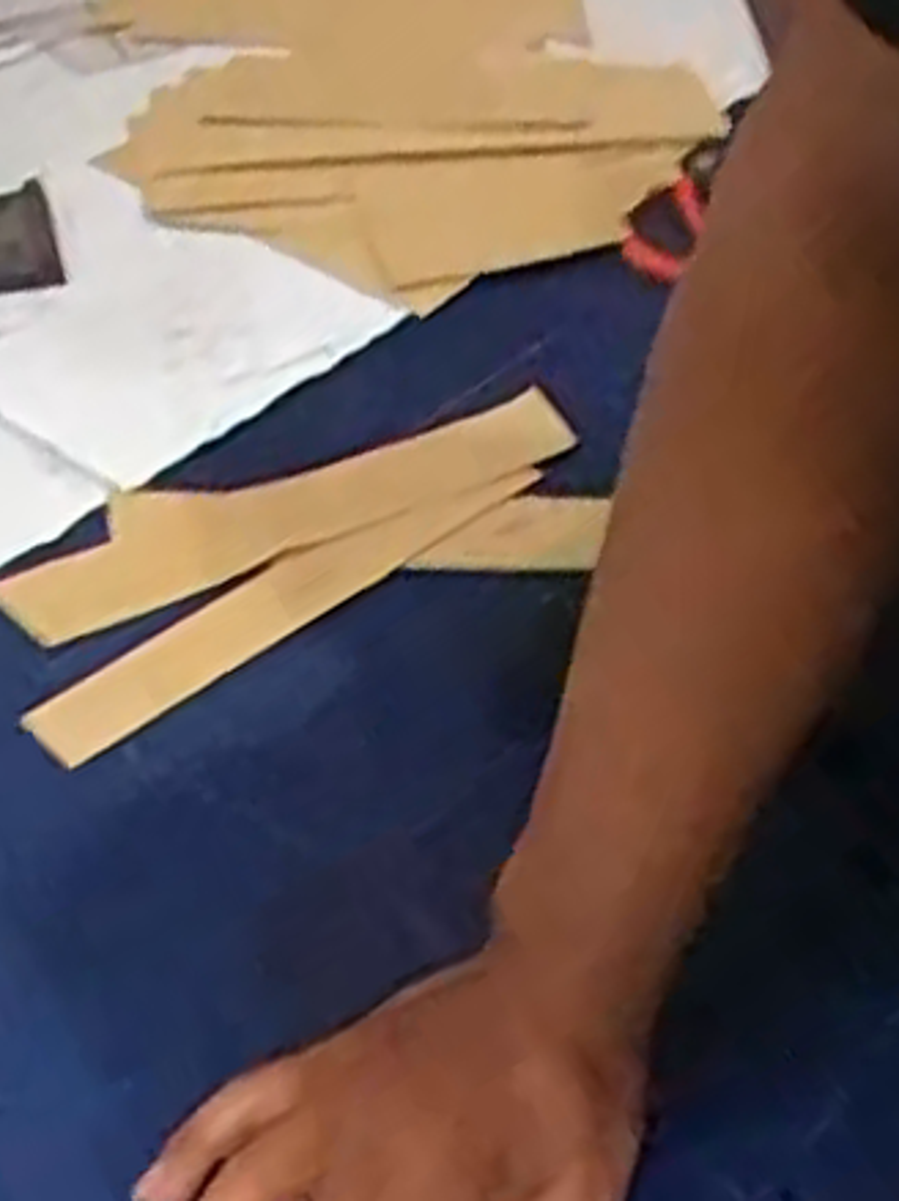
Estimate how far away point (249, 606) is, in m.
0.652
